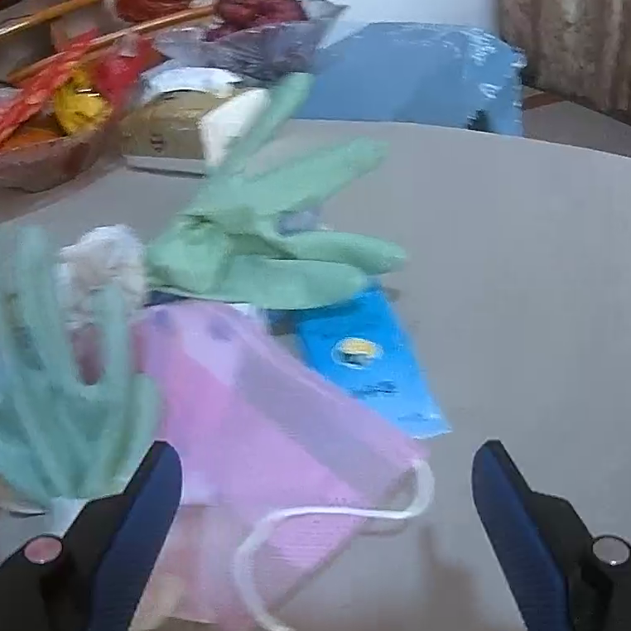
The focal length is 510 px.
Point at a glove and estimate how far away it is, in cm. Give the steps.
Position in the image: (225, 250)
Edge pixels: (215, 168), (365, 287)
Size in pixels = sqrt((365 - 215)^2 + (287 - 168)^2) = 191 px
Real size: about 9.2 cm
Depth = focal length * real size / size in pixels = 510 * 9.2 / 191 = 24.6 cm
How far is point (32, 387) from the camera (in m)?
0.147
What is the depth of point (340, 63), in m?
0.656
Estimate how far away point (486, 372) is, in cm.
21.9
